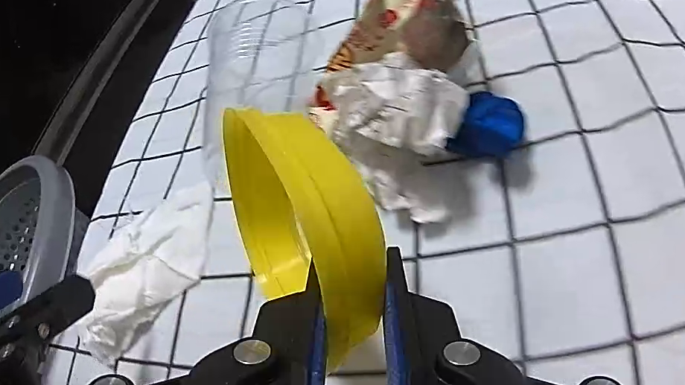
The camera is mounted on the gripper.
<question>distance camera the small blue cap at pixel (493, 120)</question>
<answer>17.2 centimeters</answer>
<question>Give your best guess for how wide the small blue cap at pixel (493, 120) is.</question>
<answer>2.4 centimeters</answer>
